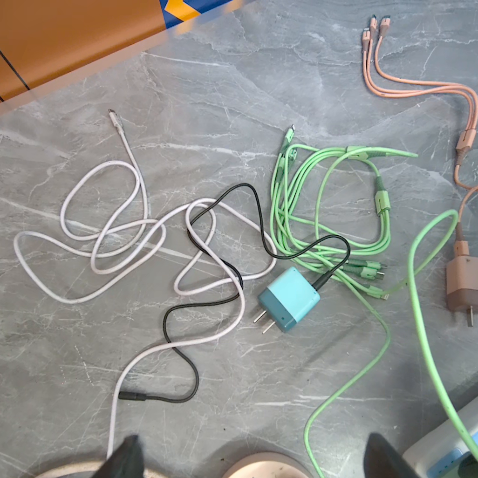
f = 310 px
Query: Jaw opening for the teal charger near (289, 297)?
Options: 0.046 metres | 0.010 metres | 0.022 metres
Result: 0.046 metres
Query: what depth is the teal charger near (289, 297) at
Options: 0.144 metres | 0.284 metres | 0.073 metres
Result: 0.284 metres
